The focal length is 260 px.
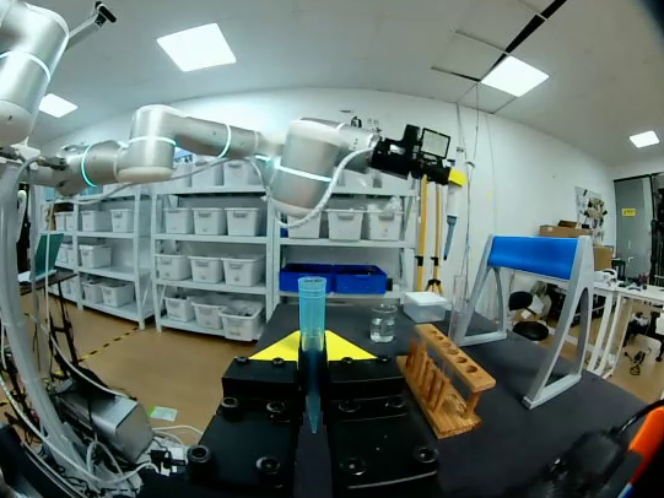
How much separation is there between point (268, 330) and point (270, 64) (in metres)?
2.48

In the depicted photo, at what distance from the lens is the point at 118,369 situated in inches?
48.52

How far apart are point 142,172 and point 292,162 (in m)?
0.34

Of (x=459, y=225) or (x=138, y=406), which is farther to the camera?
(x=459, y=225)

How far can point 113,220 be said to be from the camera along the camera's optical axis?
1.92 m

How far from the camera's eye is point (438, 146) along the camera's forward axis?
1806mm

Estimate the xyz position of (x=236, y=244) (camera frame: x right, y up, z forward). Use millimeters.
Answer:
(-958, 40, 2477)

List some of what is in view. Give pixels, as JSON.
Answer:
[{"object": "rack", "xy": [447, 377]}]

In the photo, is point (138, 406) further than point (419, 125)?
No

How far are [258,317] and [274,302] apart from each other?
0.20 meters

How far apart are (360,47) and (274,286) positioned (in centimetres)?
222.6

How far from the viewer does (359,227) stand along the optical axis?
77.59 inches

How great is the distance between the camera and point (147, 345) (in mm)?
1711

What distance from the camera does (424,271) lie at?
2548 mm

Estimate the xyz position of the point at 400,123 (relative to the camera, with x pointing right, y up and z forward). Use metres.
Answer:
(0.774, 1.367, 2.538)

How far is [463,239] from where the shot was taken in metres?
2.60

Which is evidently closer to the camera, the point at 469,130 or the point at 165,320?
the point at 165,320

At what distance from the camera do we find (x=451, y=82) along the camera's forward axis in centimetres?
213.2
